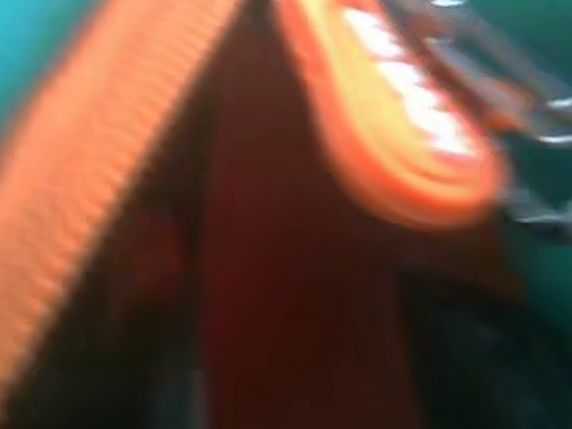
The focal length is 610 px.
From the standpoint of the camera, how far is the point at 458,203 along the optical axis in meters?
0.063

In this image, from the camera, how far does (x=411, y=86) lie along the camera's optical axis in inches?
2.68

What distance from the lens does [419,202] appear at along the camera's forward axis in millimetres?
63

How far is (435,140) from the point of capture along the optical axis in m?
0.064

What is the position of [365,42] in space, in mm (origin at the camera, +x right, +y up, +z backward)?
(9, 19, -70)

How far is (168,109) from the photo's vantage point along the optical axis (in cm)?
6.3

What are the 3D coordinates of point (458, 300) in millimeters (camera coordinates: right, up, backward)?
(23, -11, -82)

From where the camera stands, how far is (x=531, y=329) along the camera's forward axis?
76mm

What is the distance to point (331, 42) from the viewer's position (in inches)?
2.68

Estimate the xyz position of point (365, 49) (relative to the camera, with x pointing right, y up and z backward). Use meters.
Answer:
(0.009, 0.018, -0.069)

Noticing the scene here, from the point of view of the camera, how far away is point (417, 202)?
0.063 metres

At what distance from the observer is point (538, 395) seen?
66mm
